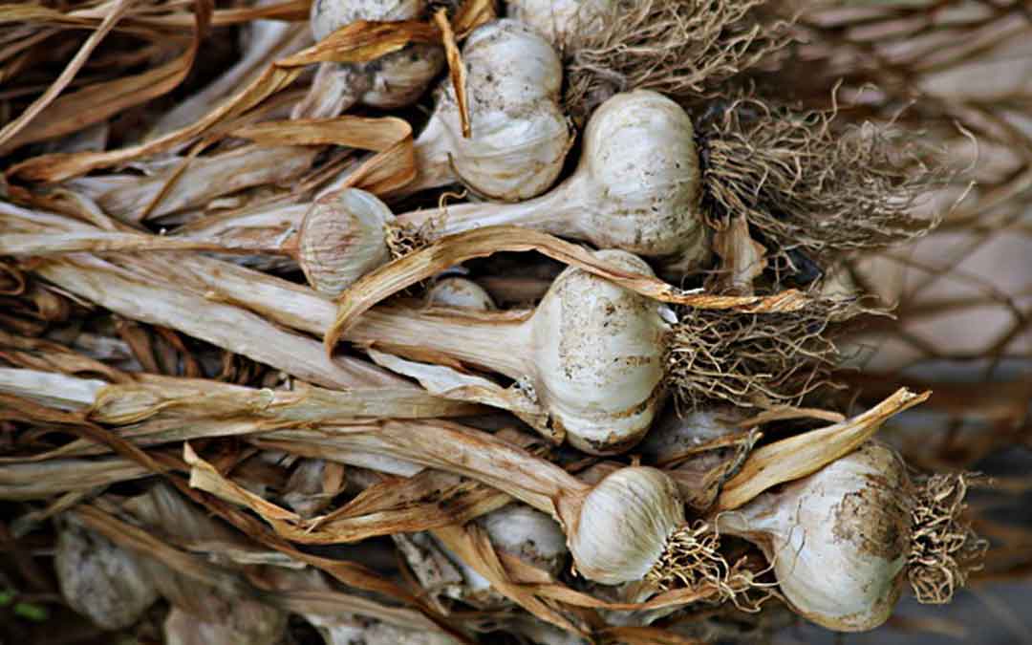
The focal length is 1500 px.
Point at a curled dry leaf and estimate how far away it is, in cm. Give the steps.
Position in the image: (530, 243)
Opposite edges: (345, 292), (807, 300)
Apparent span = sqrt((807 - 345)^2 + (300 - 292)^2) = 462 px
Real span ≈ 12.2 cm
Distance = focal length * real span / apparent span = 1500 * 12.2 / 462 = 39.6 cm
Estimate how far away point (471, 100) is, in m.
0.400
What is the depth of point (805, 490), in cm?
39.1
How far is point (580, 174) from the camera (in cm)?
40.7
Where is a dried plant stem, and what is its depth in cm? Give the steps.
Position in the image: (206, 318)
Opposite edges: (46, 262), (401, 386)
Apparent span = sqrt((401 - 46)^2 + (386 - 262)^2) = 376 px
Real span ≈ 10.5 cm
Distance = focal length * real span / apparent span = 1500 * 10.5 / 376 = 41.9 cm
